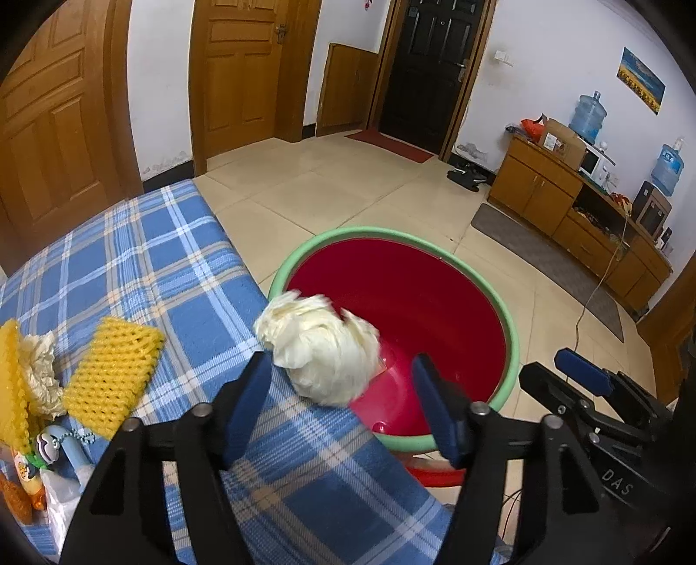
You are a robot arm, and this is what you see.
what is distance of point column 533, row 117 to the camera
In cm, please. 146.6
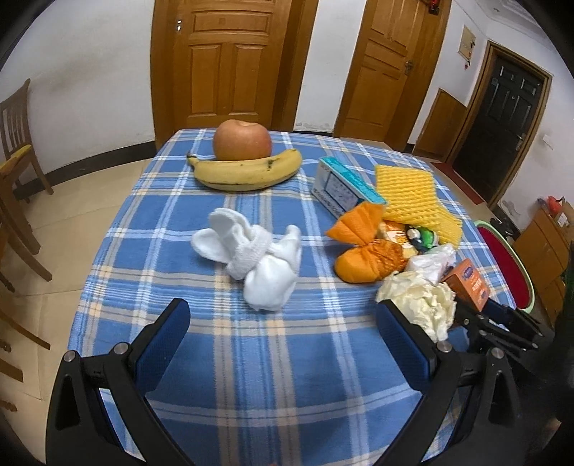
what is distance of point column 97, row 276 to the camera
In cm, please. 14.5
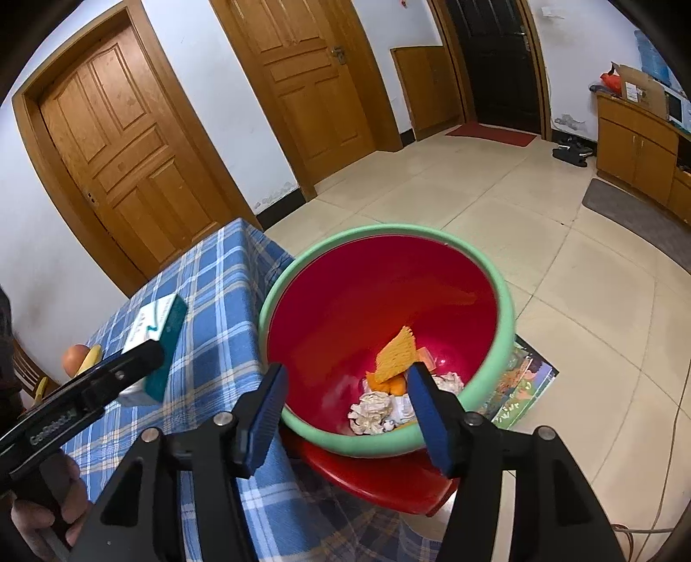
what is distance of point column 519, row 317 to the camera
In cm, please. 70.7
